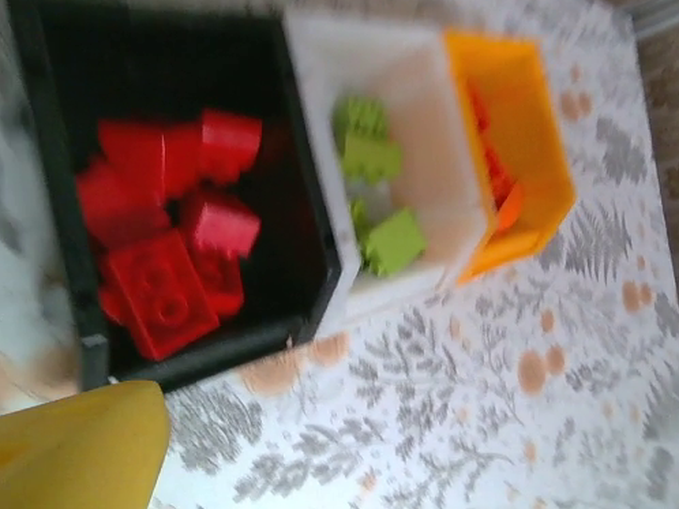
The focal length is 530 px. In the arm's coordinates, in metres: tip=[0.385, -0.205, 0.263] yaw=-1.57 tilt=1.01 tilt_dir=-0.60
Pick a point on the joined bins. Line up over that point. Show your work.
Joined bins: at (421, 111)
Going straight down, the gripper lands at: (111, 392)
Error right in the picture ≈ 0.145 m
Error up in the picture ≈ 0.177 m
Picture right, in the arm's axes = (cos(yaw), sin(yaw)) = (cos(-1.57), sin(-1.57)) = (0.001, -1.000)
Picture up, in the arm's axes = (-sin(yaw), cos(yaw)) = (1.000, 0.001)
Move = error right × picture right + error up × picture up = 0.145 × (0.001, -1.000) + 0.177 × (1.000, 0.001) = (0.177, -0.145) m
Target = tip + move = (0.385, -0.205) + (0.177, -0.145) = (0.562, -0.350) m
Distance to move = √(0.177² + (-0.145)²) = 0.229 m
Lined up already (within 0.02 m)? 0.229 ≥ 0.02, so no
